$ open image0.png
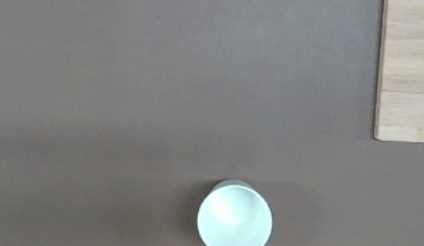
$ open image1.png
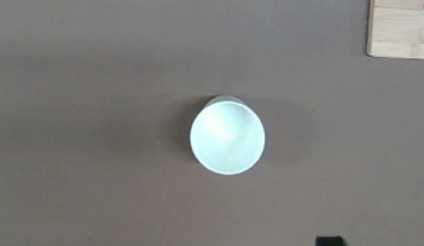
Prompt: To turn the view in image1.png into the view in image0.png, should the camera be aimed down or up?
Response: Up

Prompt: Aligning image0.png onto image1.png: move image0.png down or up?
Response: Up

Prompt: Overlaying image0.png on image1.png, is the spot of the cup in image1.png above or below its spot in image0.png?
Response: Above

